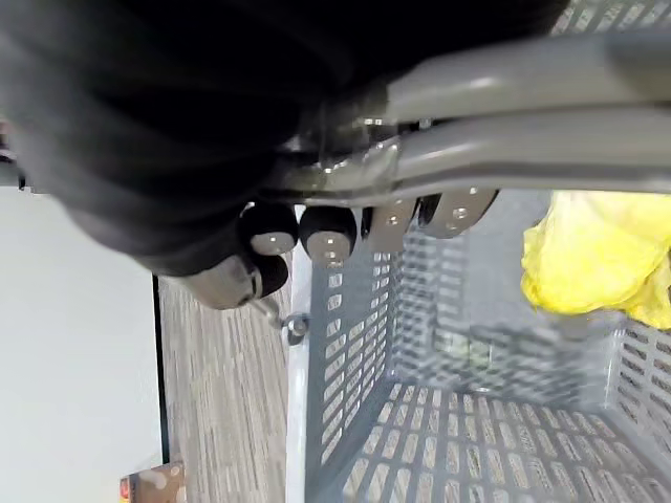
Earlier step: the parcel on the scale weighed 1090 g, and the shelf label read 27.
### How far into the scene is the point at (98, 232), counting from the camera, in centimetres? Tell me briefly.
Around 6.1 cm.

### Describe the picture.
A black and grey robotic hand with grey tubes reaches over a slotted grey plastic basket with a crinkled yellow item in it, beside a white surface and a streaky floor.

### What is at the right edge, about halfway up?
It's a bright yellow, crinkled item that looks soft, like a bag or cloth.

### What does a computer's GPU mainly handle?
Graphics and parallel calculations

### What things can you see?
I can see a black and grey robotic hand, grey tubes, a grey plastic basket, something yellow and crinkled, a white surface and a streaky grey-brown floor.

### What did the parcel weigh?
1090 g

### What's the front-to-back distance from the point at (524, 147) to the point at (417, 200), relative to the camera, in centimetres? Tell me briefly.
Roughly 2.8 cm farther from the camera.

